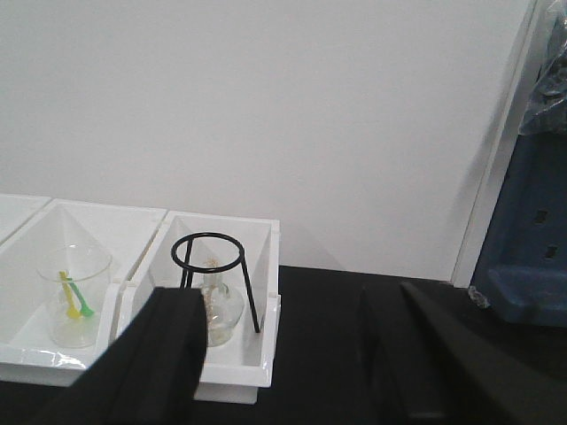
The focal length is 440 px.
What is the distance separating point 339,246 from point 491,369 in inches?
25.24

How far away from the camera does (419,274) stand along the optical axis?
729mm

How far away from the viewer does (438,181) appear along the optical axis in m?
0.66

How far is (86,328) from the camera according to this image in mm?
535

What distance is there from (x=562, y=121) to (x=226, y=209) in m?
0.46

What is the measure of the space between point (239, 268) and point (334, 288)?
0.634 feet

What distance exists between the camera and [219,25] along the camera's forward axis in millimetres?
576

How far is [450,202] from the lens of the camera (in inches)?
26.58

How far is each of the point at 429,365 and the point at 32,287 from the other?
0.58 meters

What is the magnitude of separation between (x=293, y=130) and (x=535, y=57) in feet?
1.08

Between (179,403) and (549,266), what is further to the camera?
(549,266)

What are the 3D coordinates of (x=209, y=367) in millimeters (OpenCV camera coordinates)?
(-71, 163, 428)

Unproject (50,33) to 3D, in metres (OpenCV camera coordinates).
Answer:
(-0.307, -0.221, 0.583)

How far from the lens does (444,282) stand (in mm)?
725

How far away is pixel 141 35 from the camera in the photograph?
1.912ft

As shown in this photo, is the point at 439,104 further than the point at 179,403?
Yes

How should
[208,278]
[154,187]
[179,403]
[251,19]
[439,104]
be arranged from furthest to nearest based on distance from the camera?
1. [154,187]
2. [439,104]
3. [251,19]
4. [208,278]
5. [179,403]

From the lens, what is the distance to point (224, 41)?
1.916 ft

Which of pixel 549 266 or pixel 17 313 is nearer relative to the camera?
pixel 17 313

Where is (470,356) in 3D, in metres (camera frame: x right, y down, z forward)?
(0.033, 0.027, 0.078)

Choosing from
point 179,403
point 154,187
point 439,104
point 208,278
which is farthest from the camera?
point 154,187

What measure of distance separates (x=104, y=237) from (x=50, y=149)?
15.7 centimetres

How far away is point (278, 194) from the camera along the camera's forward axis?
2.211 feet
